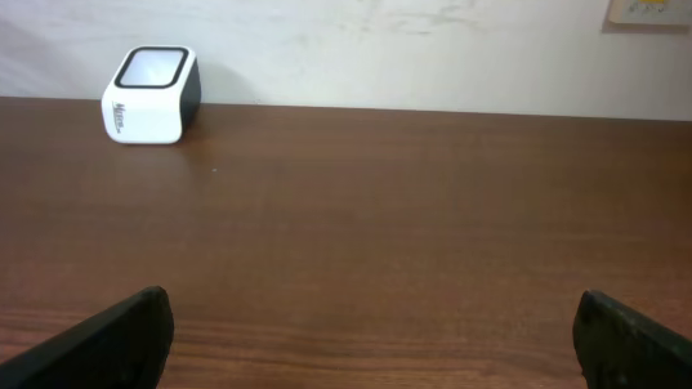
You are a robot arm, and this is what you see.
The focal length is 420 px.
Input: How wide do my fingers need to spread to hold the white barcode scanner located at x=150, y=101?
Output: Maybe 0.116 m.
